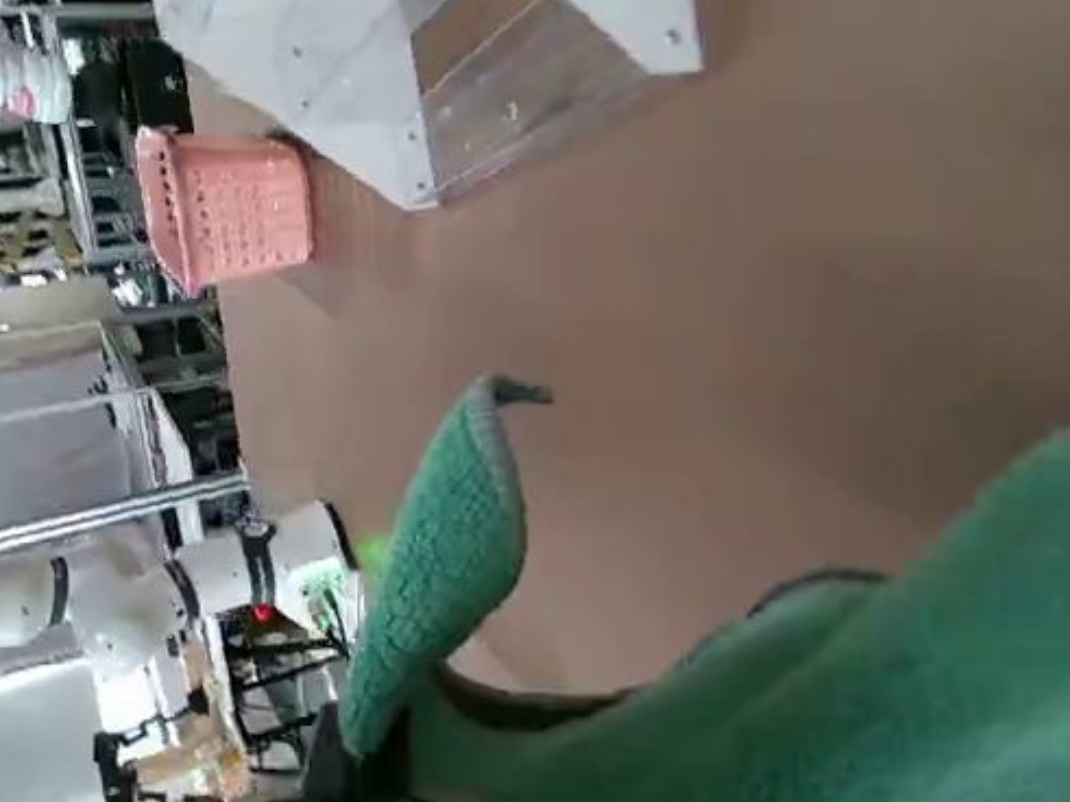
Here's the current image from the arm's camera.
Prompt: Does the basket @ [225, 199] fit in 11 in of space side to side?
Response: yep

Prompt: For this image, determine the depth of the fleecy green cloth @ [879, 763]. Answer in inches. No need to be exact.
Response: Estimated at 6 in.

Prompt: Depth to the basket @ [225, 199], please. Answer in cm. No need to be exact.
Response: Roughly 101 cm.

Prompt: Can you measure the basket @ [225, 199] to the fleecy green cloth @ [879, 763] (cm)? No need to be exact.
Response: I'd say 99 cm.

